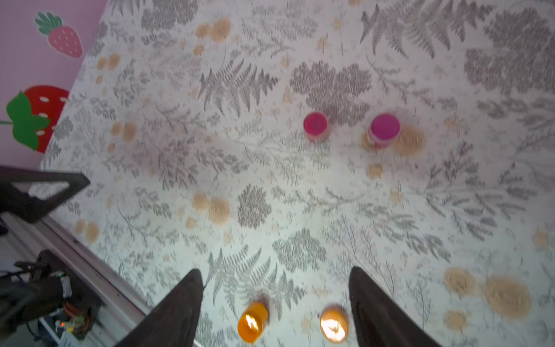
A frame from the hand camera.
1. Quick one: depth of the spot at pixel [234, 271], in centimetres? Reply in plain English.
That's 28.5cm.
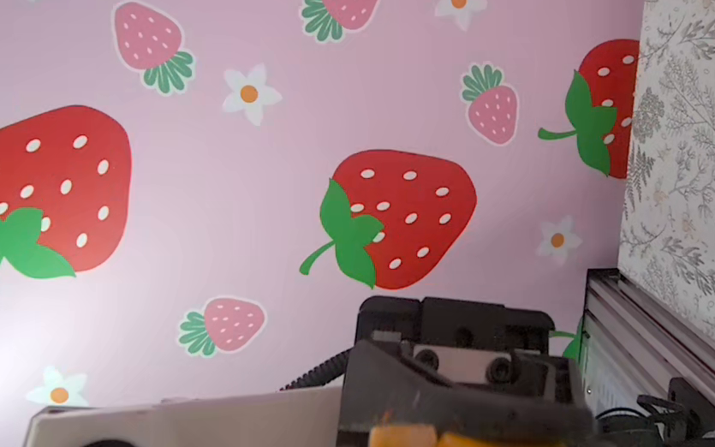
2. Quick one: depth of the spot at pixel [710, 197], in centimetres? Reply in plain English.
That's 47.9cm.
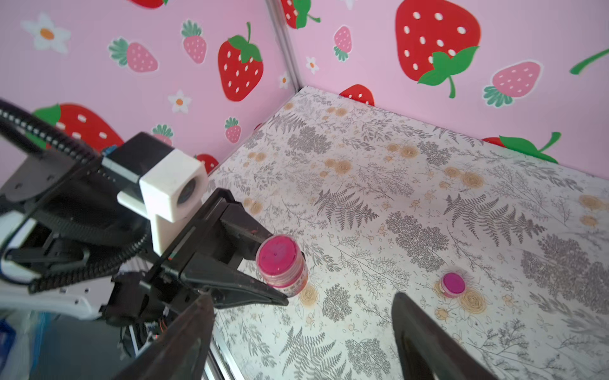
3. Quick one: depth of the spot at pixel [60, 324], in centimetres? Reply in plain English.
That's 57.4cm.
